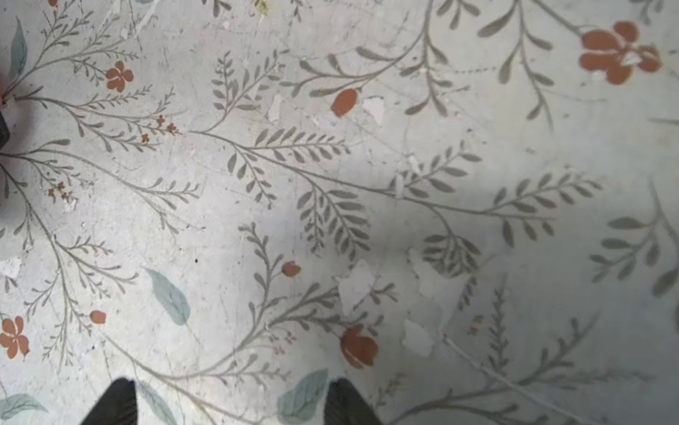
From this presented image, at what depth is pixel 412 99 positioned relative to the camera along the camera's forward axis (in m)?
0.15

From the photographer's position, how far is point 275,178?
14.9 cm

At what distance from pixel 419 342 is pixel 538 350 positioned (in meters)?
0.03

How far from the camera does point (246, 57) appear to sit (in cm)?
15.2

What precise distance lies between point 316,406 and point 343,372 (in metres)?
0.01

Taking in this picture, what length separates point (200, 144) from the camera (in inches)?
5.98

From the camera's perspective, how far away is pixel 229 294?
5.84 inches

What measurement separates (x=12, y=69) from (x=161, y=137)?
9.9 centimetres

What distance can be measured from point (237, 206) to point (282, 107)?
0.04 metres

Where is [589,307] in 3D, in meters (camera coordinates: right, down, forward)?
(0.068, 0.024, 0.140)

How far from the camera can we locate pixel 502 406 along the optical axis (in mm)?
140

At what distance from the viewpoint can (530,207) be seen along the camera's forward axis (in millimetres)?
142

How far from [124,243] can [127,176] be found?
0.03 m

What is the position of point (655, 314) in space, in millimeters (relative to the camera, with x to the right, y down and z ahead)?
(82, 25, 138)

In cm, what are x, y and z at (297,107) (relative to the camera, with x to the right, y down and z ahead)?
(-1.7, -3.8, 14.9)

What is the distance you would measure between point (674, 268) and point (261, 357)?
122 mm

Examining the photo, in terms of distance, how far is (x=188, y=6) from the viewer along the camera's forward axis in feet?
0.51

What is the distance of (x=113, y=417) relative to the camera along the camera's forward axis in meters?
0.07
